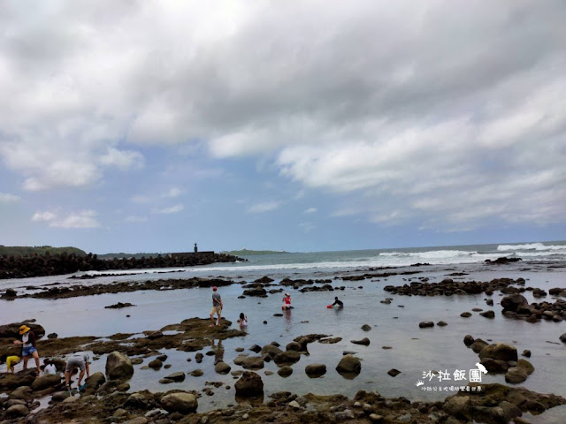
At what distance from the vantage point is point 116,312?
26234mm

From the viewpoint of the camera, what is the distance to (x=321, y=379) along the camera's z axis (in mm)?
10094

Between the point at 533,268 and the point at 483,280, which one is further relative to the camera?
the point at 533,268

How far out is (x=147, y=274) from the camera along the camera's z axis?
237ft

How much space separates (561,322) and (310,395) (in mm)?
13194

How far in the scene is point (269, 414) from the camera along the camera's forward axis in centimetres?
782

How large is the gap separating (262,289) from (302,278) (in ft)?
45.0

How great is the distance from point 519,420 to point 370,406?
110 inches

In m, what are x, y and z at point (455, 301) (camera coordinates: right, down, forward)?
(11.10, 5.76, 23.23)

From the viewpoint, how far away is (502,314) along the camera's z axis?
18000 mm

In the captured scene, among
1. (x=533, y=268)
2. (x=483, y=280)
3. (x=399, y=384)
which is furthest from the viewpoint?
(x=533, y=268)

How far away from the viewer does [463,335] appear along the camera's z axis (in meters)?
14.1

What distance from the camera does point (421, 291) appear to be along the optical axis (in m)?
28.1

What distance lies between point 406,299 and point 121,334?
59.2ft

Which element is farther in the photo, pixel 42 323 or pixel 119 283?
pixel 119 283

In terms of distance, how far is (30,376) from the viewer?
11328mm

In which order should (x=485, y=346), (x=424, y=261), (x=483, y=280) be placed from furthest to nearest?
1. (x=424, y=261)
2. (x=483, y=280)
3. (x=485, y=346)

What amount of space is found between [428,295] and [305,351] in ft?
55.5

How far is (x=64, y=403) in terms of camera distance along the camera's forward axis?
9.17 meters

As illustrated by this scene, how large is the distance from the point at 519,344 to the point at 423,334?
3310 millimetres

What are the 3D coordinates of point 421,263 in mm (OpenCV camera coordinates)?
(25509, 9535, 66688)

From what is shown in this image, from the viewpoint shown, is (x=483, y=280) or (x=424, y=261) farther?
(x=424, y=261)

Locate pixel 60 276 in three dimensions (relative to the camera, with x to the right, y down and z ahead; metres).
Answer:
(-45.72, 13.18, 74.38)
